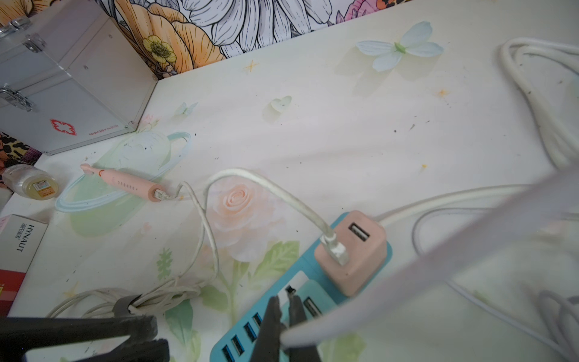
what depth is point [517, 265] at
Answer in a sentence.
Answer:
Point [517, 265] lies at roughly 15cm from the camera.
what depth is point [157, 57] at
Answer in a sentence.
Answer:
Point [157, 57] lies at roughly 47cm from the camera.
what depth is point [493, 347] at
Answer in a sentence.
Answer:
Point [493, 347] lies at roughly 14cm from the camera.
what depth is point [146, 231] at
Answer in a sentence.
Answer:
Point [146, 231] lies at roughly 26cm from the camera.
what depth is point [287, 254] at
Answer in a sentence.
Answer:
Point [287, 254] lies at roughly 20cm from the camera.
what depth is point [231, 258] at
Answer in a sentence.
Answer:
Point [231, 258] lies at roughly 21cm from the camera.
how far away is point [52, 147] from the camera in this shot
Answer in a sentence.
Answer:
Seen from the camera, point [52, 147] lies at a depth of 42cm.
